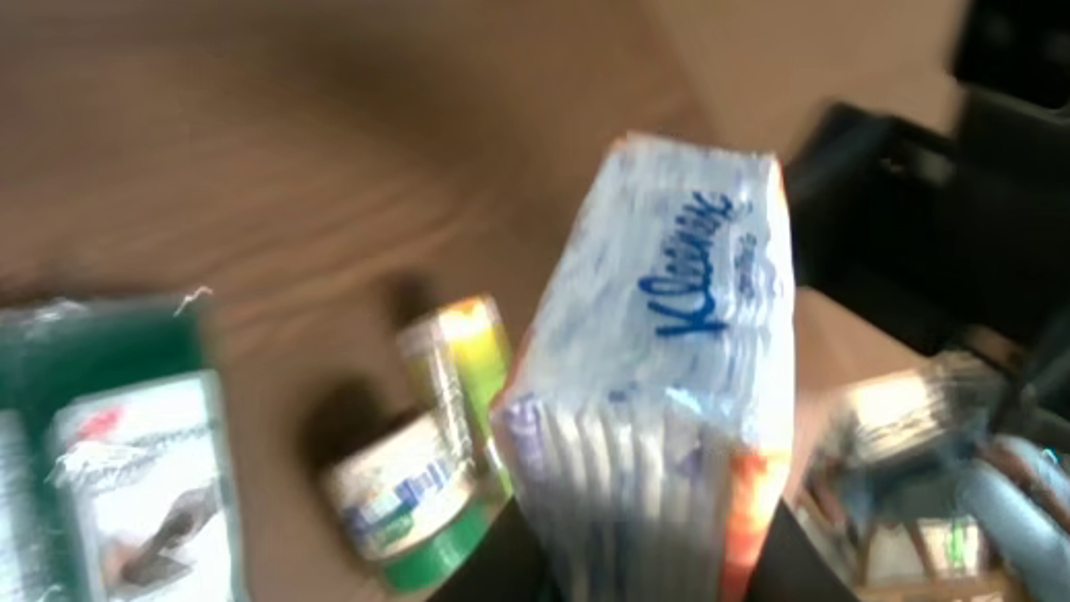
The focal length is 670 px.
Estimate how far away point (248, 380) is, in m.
0.380
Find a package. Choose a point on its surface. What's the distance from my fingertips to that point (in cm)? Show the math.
Where the fingertips would meet: pixel (621, 470), depth ≈ 9.5 cm
Package: pixel (642, 409), depth ≈ 5.8 cm
Ahead = object depth - fingertip depth = 5.8 - 9.5 = -3.7 cm
Right of the fingertips ≈ 0.2 cm
Down from the fingertips ≈ -1.8 cm
Total distance = sqrt(ahead^2 + right^2 + down^2) = sqrt((-3.7)^2 + 0.2^2 + (-1.8)^2) = 4.1 cm
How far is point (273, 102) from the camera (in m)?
0.452
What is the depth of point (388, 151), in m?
0.511
